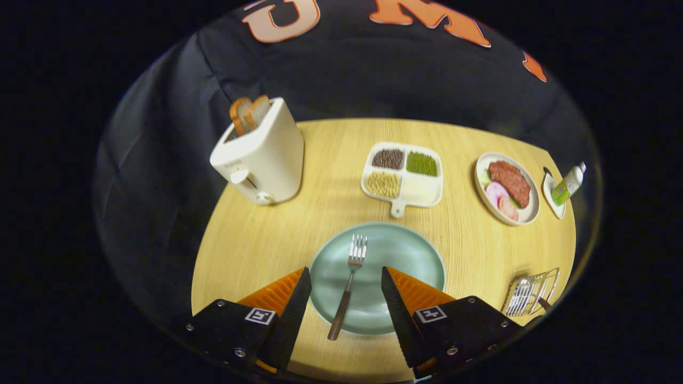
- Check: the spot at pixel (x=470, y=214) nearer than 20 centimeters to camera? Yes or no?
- no
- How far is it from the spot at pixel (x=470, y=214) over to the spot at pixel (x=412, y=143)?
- 25.6 centimeters
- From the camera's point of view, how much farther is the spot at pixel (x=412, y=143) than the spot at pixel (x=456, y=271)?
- 18.9 centimeters
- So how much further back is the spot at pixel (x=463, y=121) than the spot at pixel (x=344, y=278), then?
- 18.8 centimeters
